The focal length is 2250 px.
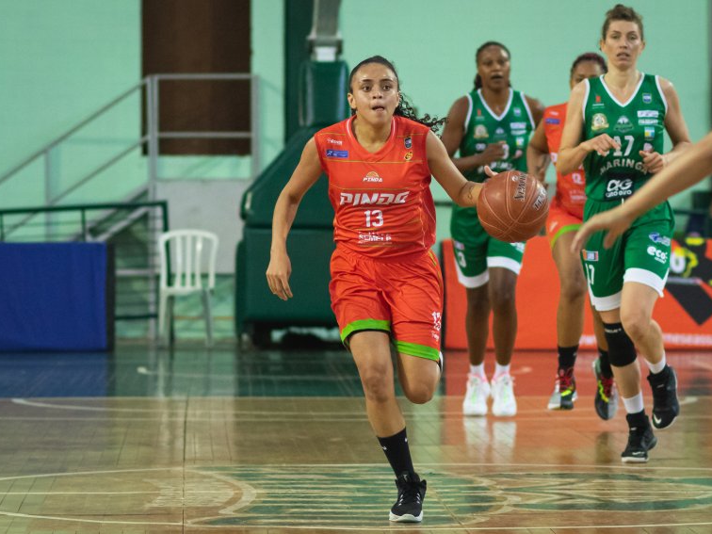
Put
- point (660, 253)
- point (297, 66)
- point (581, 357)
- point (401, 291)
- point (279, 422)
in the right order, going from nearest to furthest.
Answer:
point (401, 291) → point (660, 253) → point (279, 422) → point (581, 357) → point (297, 66)

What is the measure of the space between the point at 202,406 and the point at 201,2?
49.0ft

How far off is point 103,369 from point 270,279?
10730 millimetres

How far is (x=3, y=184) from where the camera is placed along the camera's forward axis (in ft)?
94.0

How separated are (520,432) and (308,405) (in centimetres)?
275

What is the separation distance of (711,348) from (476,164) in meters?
10.0

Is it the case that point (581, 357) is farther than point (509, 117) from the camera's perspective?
Yes

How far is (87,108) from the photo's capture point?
2863 cm

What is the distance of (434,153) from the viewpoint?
9.15 meters

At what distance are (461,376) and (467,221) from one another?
14.9ft

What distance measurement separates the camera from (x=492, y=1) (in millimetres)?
29974

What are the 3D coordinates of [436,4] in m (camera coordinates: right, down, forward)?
(1.06, -3.47, 29.77)

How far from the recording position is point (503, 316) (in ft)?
45.3

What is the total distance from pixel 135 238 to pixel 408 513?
806 inches

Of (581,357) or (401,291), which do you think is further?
(581,357)

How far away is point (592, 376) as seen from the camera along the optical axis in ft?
59.9

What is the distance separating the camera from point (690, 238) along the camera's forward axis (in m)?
22.8

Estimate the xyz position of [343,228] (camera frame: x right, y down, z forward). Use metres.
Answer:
(-0.05, -0.16, 9.14)

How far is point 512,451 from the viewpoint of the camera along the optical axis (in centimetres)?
1125

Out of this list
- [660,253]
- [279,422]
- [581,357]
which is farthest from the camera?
[581,357]

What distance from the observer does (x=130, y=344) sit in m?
25.5

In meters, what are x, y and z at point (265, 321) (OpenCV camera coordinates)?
(-0.93, 0.56, 23.00)

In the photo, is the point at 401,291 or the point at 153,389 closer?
the point at 401,291
